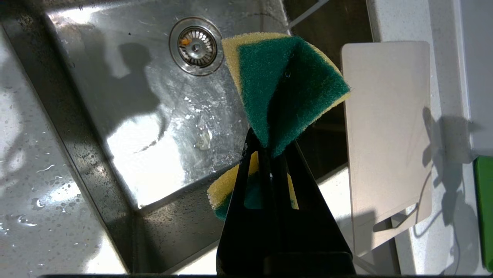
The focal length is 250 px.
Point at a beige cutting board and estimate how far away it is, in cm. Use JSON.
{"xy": [386, 66], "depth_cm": 45.5}
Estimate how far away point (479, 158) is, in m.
0.622
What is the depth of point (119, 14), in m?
0.449
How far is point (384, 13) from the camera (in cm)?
44.8
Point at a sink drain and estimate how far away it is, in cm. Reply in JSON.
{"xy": [195, 49], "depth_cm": 51.8}
